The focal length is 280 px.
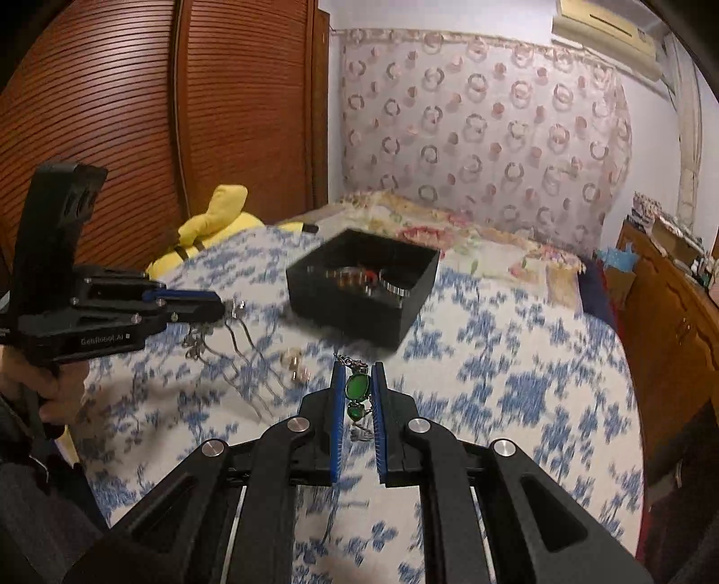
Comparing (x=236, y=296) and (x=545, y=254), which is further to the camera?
(x=545, y=254)

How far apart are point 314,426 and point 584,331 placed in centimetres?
37.2

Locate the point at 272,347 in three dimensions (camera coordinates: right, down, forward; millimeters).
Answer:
(-85, 44, 264)

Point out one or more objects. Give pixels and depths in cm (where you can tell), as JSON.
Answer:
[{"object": "silver hair comb", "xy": [244, 327]}, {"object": "green-stone pendant", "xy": [357, 389], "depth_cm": 12.1}, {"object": "slatted wooden wardrobe", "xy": [135, 112]}]

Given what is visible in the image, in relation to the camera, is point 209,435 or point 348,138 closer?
point 209,435

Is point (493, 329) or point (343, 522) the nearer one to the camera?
point (343, 522)

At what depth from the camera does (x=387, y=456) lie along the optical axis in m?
0.070

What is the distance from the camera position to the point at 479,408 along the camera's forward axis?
20.7 cm

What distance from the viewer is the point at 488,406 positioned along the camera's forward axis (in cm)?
20.8

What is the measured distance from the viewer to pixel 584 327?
282mm

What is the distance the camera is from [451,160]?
1.785 m

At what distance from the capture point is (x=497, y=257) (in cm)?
105.6

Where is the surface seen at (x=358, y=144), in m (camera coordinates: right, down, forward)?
(0.006, -1.326, 2.043)

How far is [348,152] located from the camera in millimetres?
2121

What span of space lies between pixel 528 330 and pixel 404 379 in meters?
0.171

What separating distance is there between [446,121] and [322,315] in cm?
202.0

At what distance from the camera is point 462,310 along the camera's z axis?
0.313m

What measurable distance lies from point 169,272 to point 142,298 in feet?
0.960
